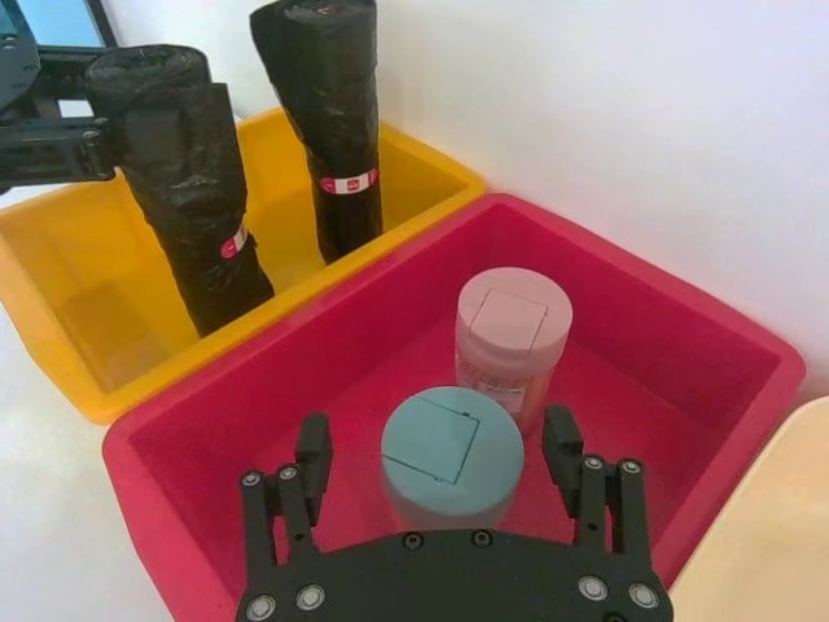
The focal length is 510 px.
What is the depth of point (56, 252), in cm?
30.8
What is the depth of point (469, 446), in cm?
17.3
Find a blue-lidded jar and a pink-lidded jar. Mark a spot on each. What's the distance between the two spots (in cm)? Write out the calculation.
Blue-lidded jar: at (452, 490), depth ≈ 16.4 cm
Pink-lidded jar: at (512, 325), depth ≈ 21.3 cm
Offset across the image ≈ 5.9 cm
Depth offset = 21.3 - 16.4 = 4.9 cm
Total distance = √(offset across the image² + depth offset²) = √(5.9² + 4.9²) = 7.7 cm
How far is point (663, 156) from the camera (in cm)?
23.2
